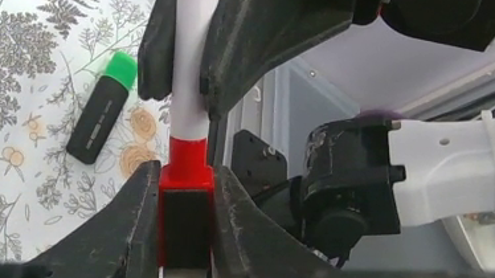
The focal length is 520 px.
<question>Quick one: is the black marker at x=109, y=97 under 6 centimeters wide?
a) Yes
b) No</question>
<answer>a</answer>
<question>the depth at the green cap?
a) 63.4 centimeters
b) 28.0 centimeters
c) 42.2 centimeters</question>
<answer>c</answer>
<question>Can you measure the black marker at x=109, y=97 to the green cap at x=119, y=70?
a) 5.5 centimeters
b) 3.0 centimeters
c) 1.6 centimeters</question>
<answer>b</answer>
